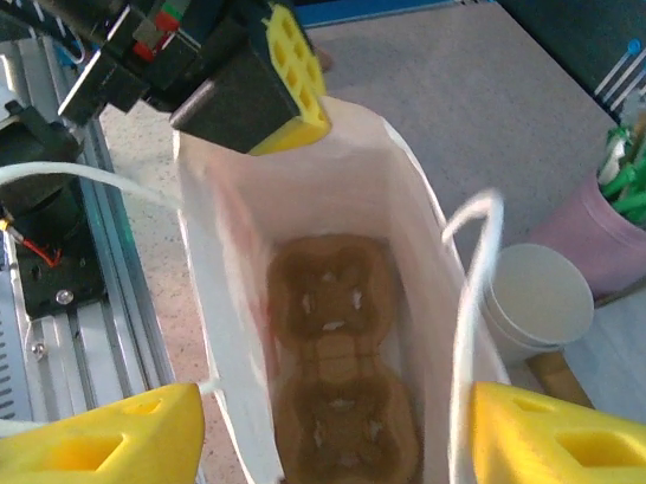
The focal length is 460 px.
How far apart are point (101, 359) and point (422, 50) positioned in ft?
2.044

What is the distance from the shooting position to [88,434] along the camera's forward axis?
0.236ft

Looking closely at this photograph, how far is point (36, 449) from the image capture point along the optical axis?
0.067m

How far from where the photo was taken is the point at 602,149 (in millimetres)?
658

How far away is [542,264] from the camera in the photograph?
0.395 meters

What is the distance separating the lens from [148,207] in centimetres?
51.1

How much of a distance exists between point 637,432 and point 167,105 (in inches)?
7.57

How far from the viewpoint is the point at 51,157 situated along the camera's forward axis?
1.239 feet

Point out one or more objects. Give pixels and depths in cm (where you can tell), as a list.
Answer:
- white paper bag (214,289)
- plain white paper cup (534,301): 37.3 cm
- bag handle (469,301)
- brown cup carrier (333,382)

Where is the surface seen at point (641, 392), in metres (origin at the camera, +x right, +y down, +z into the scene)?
(0.308, 0.145, 0.441)

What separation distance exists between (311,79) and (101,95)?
9.0cm

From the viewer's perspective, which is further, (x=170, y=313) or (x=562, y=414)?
(x=170, y=313)

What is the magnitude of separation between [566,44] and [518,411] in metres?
0.848

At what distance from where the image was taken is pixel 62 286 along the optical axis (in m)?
0.440

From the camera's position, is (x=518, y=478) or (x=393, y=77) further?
(x=393, y=77)

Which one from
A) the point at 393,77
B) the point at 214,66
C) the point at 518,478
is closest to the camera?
the point at 518,478

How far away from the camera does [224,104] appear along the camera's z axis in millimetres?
187

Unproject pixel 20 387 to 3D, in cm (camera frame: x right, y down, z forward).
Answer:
(-26.1, 12.6, 40.1)
